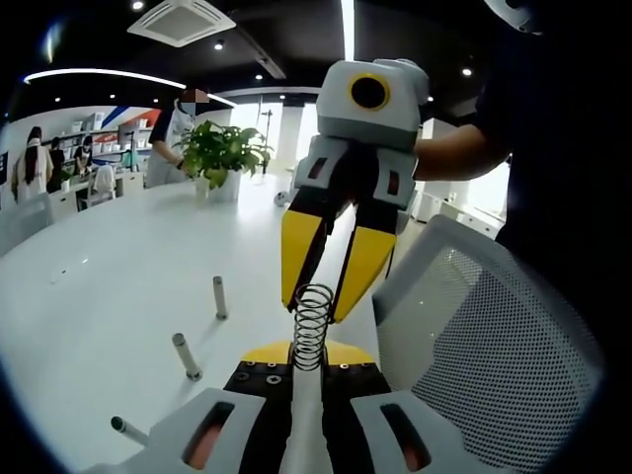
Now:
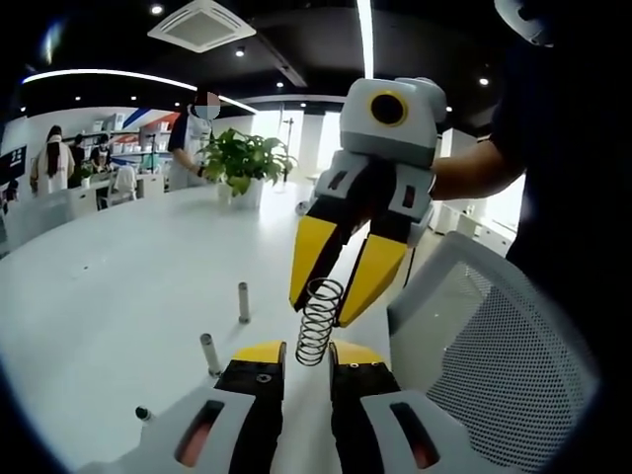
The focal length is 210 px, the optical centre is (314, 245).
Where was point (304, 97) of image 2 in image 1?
[283, 89]
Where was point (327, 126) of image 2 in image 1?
[306, 118]
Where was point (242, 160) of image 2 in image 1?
[219, 152]
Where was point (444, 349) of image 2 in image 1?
[434, 337]
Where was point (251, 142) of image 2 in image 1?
[228, 134]
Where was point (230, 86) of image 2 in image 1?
[209, 80]
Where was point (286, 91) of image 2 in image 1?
[265, 83]
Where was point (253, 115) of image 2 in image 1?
[231, 108]
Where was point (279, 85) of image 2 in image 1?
[258, 77]
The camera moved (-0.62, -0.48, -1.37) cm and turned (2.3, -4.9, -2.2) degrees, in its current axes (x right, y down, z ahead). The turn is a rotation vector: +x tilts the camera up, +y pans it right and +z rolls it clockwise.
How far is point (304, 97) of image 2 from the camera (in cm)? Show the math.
In image 1: (283, 89)
Lens distortion: too large to triangulate
Estimated depth: about 423.7 cm
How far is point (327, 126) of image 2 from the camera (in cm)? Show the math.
In image 1: (306, 118)
Lens distortion: too large to triangulate
Estimated depth: about 453.4 cm
